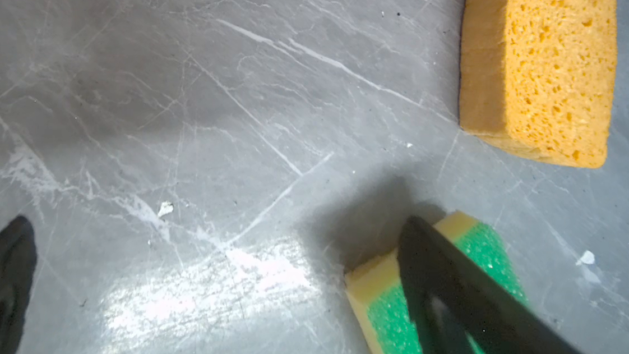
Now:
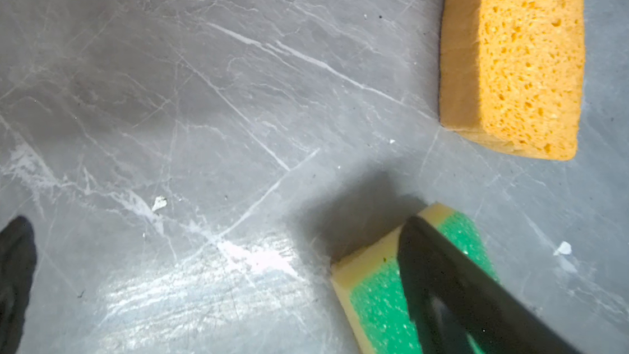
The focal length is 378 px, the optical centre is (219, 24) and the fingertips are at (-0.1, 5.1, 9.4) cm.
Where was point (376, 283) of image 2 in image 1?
[395, 297]
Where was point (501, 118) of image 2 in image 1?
[527, 123]
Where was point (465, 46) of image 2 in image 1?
[490, 46]
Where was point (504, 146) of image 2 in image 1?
[530, 153]
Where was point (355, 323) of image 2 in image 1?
[372, 338]
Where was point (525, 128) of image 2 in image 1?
[553, 134]
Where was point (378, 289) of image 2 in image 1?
[397, 305]
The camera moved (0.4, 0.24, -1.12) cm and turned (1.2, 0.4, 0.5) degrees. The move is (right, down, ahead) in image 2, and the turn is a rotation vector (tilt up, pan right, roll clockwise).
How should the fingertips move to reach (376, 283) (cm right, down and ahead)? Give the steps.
Match in image 1: (395, 297)
Lens distortion: small
Corrected for the turn = (395, 297) rotated by (-1.2, -0.4, -0.5) degrees = (397, 307)
Shift in y = 307 - 283 = 24 px
Pixels from centre = 307 - 24 = 283 px
Depth = (focal length · move down - pixels from centre · move ahead) / shift = (378 · 0.24 - 283 · (-1.12)) / 24 = (90.72 - (-316.96)) / 24 = 407.68 / 24 = 17.0 cm
Right of the camera ≈ 7.1 cm
Down from the camera ≈ 10.9 cm
Offset = (right, down, depth) - fingertips = (7.1, 10.9, 17.0) - (-0.1, 5.1, 9.4) = (7.2, 5.8, 7.6) cm
Between the fingers? no
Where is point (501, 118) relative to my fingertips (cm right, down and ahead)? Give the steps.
Match in image 1: (527, 123)
Lens distortion: small
Corrected for the turn = (527, 123) rotated by (-1.2, -0.4, -0.5) degrees = (525, 128)
Shift in x = 525 - 501 = 24 px
Pixels from centre = 525 - 219 = 306 px
Depth = (focal length · move right - pixels from centre · move ahead) / shift = (378 · 0.4 - 306 · (-1.12)) / 24 = (151.2 - (-342.72)) / 24 = 493.92 / 24 = 20.6 cm
Right of the camera ≈ 15.5 cm
Down from the camera ≈ 4.8 cm
Offset = (right, down, depth) - fingertips = (15.5, 4.8, 20.6) - (-0.1, 5.1, 9.4) = (15.6, -0.3, 11.2) cm
Between the fingers? no
